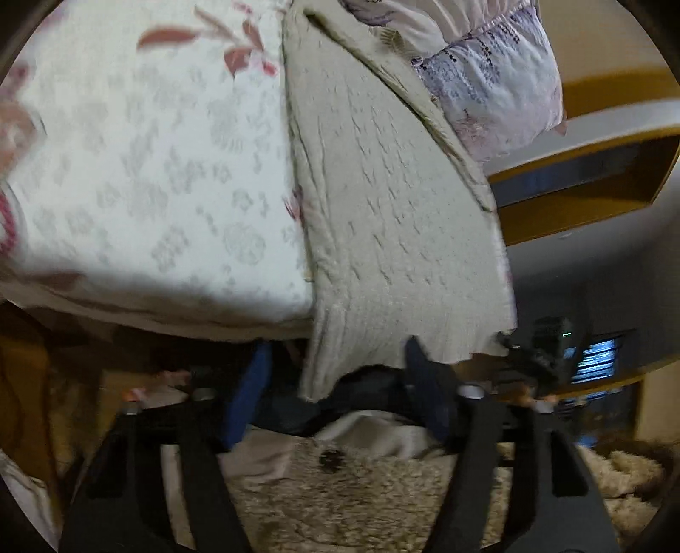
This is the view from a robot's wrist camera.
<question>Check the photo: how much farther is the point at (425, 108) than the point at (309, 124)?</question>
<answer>0.223 m</answer>
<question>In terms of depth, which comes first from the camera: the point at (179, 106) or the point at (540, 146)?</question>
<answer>the point at (179, 106)</answer>
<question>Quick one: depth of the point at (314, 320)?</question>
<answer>0.099 m</answer>
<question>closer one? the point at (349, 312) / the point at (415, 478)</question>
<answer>the point at (349, 312)</answer>
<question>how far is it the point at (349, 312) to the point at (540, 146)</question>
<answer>1.063 m</answer>
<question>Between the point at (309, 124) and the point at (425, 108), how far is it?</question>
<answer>0.332 m</answer>
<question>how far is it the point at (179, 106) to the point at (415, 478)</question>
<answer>0.261 m</answer>
